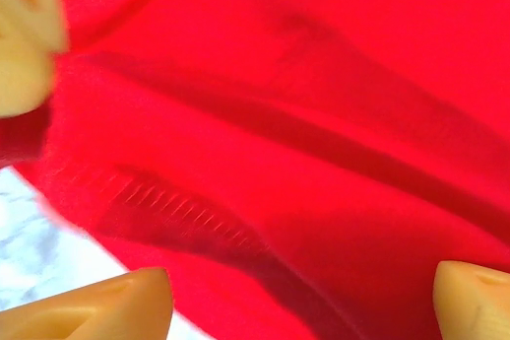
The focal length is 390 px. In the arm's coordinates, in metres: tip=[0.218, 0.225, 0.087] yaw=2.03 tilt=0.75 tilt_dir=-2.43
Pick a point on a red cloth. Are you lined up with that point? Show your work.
Red cloth: at (319, 100)
Going straight down, the gripper lands at: (320, 275)
Gap right in the picture ≈ -0.005 m
Gap up in the picture ≈ 0.073 m
Picture right, in the arm's axes = (cos(yaw), sin(yaw)) = (cos(2.03), sin(2.03)) = (-0.443, 0.896)
Picture up, in the arm's axes = (-sin(yaw), cos(yaw)) = (-0.896, -0.443)
Move = gap right × picture right + gap up × picture up = -0.005 × (-0.443, 0.896) + 0.073 × (-0.896, -0.443) = (-0.063, -0.037) m
New position = tip + move = (0.218, 0.225) + (-0.063, -0.037) = (0.155, 0.188) m
Length of the move = √((-0.063)² + (-0.037)²) = 0.073 m
Lined up (within 0.02 m)? 0.073 ≥ 0.02, so no
